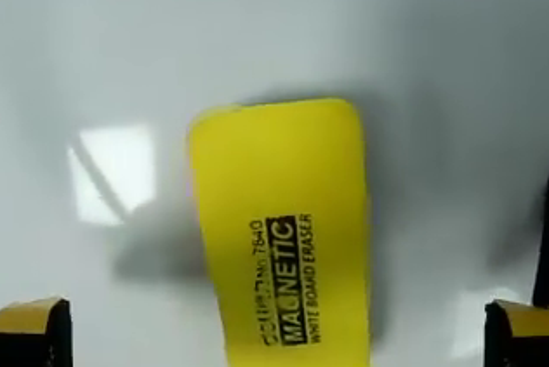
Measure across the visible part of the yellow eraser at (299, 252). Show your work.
Physical size ≈ 4.9 cm
Edge pixels: (207, 263), (368, 245)
Size in the image = √((368 − 207)² + (263 − 245)²) = 162 px
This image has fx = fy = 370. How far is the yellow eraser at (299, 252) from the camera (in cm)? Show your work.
Depth = focal length × physical size ÷ size in the image = 370 × 4.9 ÷ 162 = 11.2 cm
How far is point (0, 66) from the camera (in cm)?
12.4
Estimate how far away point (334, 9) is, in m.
0.123
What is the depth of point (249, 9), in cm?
12.3
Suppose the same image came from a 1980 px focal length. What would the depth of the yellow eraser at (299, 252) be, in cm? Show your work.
Depth = focal length × physical size ÷ size in the image = 1980 × 4.9 ÷ 162 = 59.9 cm
